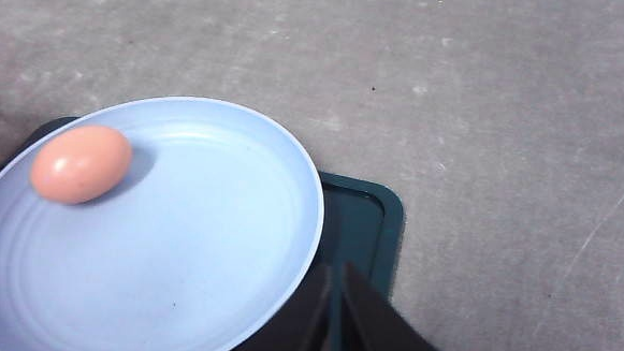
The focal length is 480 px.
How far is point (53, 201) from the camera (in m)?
0.300
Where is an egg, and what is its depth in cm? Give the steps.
Position in the image: (82, 163)
Opposite edges: (64, 132), (96, 195)
Apparent size = √((96 − 64)² + (195 − 132)²) = 71 px
True size ≈ 4.2 cm
Depth = focal length × true size ÷ apparent size = 480 × 4.2 ÷ 71 = 28.4 cm
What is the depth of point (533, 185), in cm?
35.2
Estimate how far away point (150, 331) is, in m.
0.256
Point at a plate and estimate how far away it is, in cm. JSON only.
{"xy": [129, 287], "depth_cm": 27.3}
